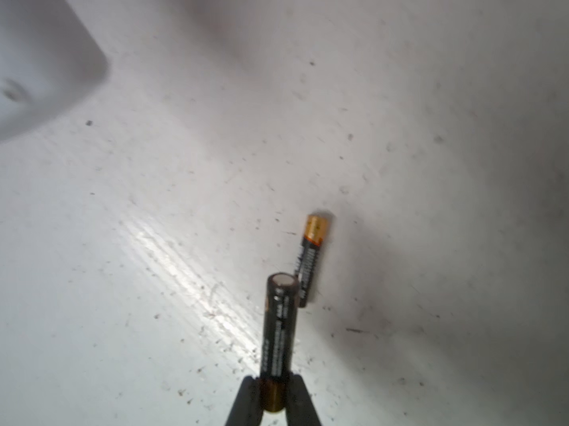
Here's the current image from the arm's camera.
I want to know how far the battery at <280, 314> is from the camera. The depth is 78 mm.
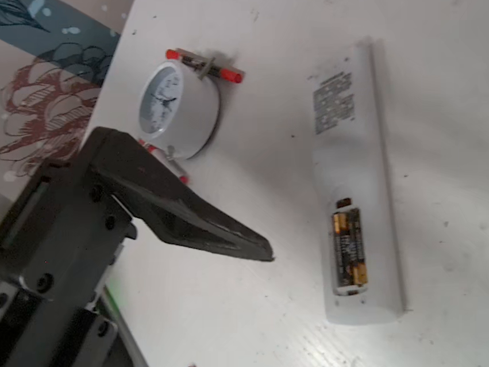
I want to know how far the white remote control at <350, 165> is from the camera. The depth is 261 mm.
